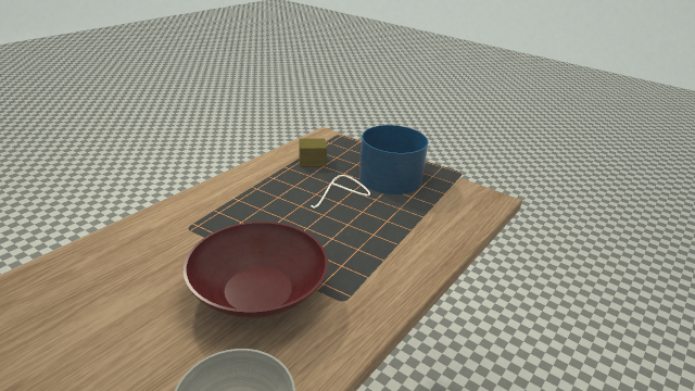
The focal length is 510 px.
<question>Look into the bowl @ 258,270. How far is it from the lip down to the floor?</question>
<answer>6 cm</answer>
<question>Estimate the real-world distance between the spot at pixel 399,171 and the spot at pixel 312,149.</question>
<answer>22 cm</answer>
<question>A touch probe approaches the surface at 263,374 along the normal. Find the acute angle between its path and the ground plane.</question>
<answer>34 degrees</answer>
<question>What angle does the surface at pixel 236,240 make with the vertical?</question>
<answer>39 degrees</answer>
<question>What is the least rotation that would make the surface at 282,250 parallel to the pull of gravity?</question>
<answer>48 degrees</answer>
